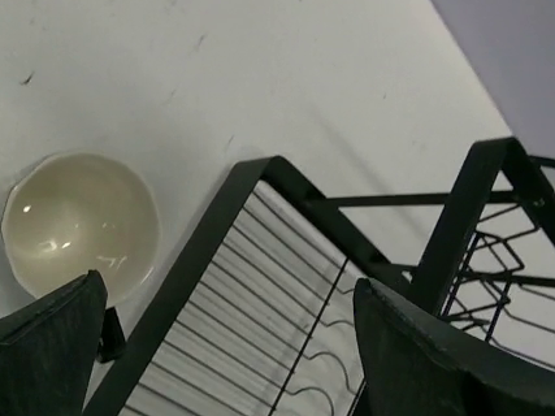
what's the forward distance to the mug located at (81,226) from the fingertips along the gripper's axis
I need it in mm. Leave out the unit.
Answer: 90
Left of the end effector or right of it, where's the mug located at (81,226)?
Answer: left
